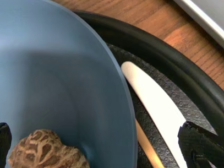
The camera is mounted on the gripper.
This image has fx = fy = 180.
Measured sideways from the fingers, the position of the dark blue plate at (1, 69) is nine centimetres to the left.
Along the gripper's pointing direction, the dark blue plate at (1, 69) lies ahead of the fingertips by eight centimetres.
